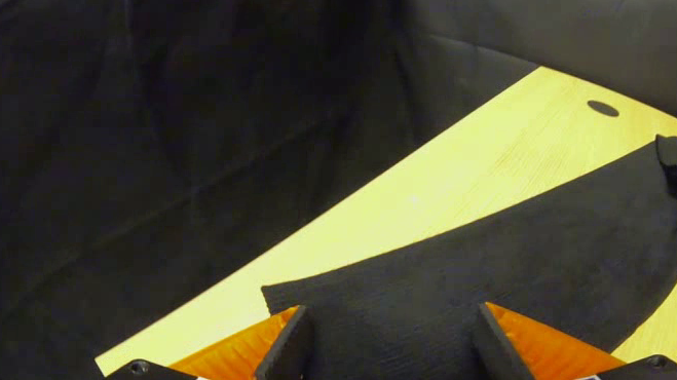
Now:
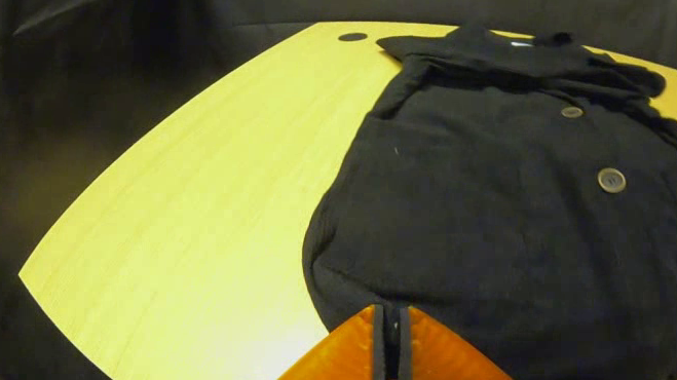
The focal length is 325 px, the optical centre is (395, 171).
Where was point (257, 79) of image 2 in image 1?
[531, 144]
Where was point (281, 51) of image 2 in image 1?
[532, 101]
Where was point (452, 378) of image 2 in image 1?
on the gripper
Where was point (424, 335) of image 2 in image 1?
on the gripper
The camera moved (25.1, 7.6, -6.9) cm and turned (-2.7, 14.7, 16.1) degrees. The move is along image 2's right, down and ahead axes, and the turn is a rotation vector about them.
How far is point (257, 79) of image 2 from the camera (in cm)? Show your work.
Same point in image 1: (531, 144)
Lens distortion: too large to triangulate
Estimated depth ≈ 43.8 cm
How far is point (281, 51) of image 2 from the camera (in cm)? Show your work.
Same point in image 1: (532, 101)
Lens distortion: too large to triangulate
Estimated depth ≈ 53.6 cm
